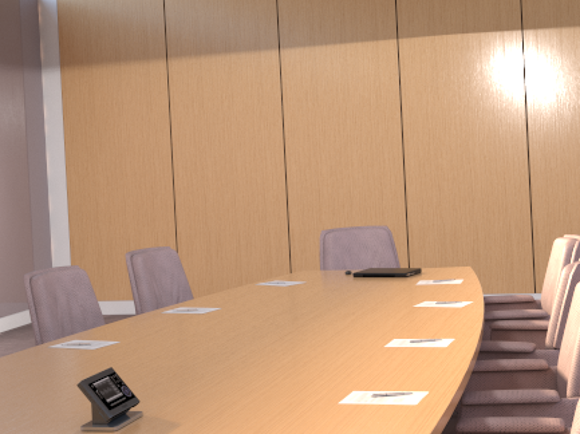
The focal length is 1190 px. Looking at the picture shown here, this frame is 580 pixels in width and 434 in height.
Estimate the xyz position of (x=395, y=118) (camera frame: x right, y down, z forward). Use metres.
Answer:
(0.93, -0.87, 10.37)

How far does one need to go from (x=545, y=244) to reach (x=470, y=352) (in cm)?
617

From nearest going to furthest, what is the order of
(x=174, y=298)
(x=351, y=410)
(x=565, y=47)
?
1. (x=351, y=410)
2. (x=174, y=298)
3. (x=565, y=47)

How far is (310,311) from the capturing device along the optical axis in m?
5.35

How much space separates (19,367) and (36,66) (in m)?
7.30

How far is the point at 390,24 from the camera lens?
1032 centimetres

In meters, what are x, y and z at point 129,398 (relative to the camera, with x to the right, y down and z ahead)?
(-0.45, 0.51, 3.40)

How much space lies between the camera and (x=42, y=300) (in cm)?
567

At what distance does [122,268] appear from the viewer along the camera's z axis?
11.2 metres

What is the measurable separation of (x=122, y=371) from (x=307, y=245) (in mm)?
6592

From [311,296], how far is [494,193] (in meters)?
4.65

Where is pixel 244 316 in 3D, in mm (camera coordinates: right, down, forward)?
(-200, 440, 5302)

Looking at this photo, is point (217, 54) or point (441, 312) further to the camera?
point (217, 54)

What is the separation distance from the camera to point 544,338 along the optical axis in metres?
5.47

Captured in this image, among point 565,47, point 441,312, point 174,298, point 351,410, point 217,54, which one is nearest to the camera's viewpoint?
point 351,410

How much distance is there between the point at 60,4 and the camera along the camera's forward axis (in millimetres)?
11206

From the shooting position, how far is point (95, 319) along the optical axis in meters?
6.00

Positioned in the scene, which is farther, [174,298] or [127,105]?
[127,105]

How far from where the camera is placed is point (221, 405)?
11.5ft

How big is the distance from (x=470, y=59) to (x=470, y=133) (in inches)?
25.0

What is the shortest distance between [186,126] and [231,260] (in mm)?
1293

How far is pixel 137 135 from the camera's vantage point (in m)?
11.1

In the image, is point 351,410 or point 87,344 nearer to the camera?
point 351,410
